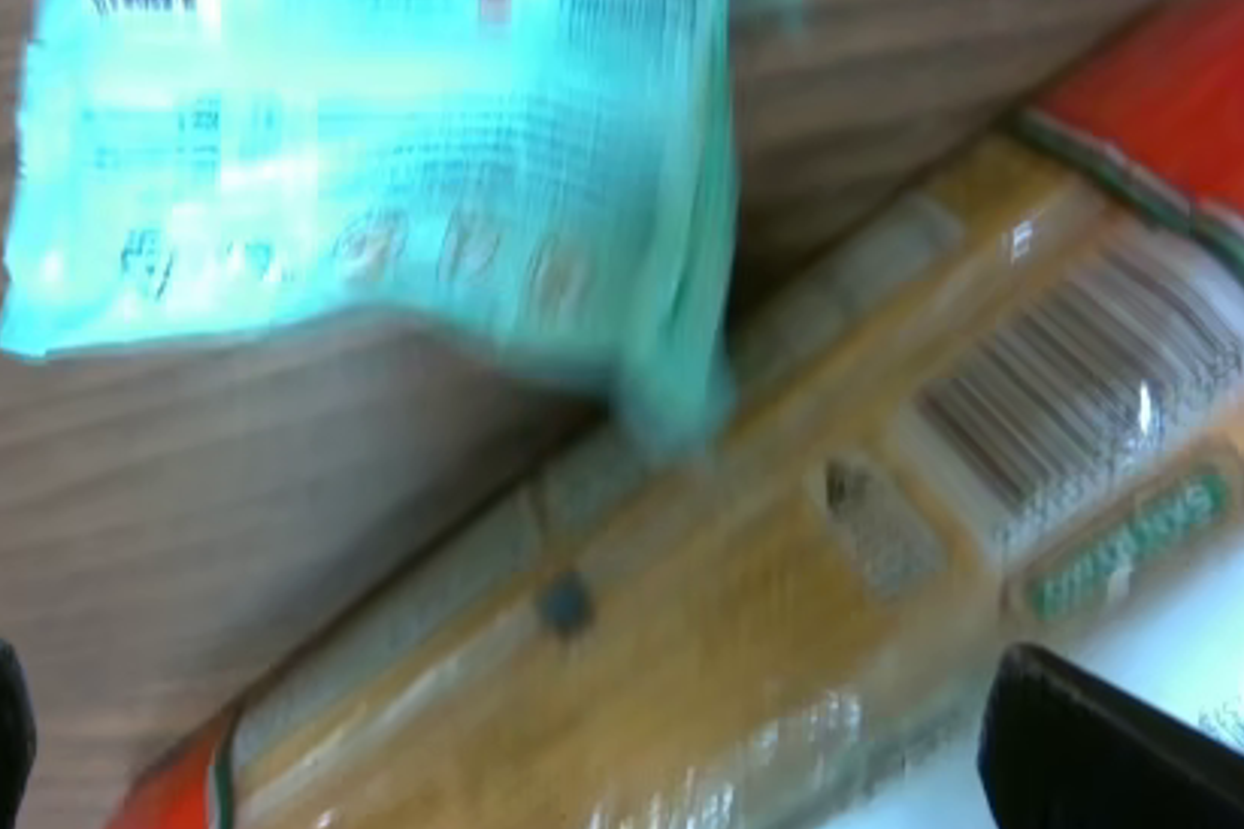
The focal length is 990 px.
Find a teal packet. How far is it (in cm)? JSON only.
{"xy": [379, 104], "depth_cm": 15.2}
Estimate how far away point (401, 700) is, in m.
0.165
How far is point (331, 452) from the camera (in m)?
0.196
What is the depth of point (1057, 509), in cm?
12.3
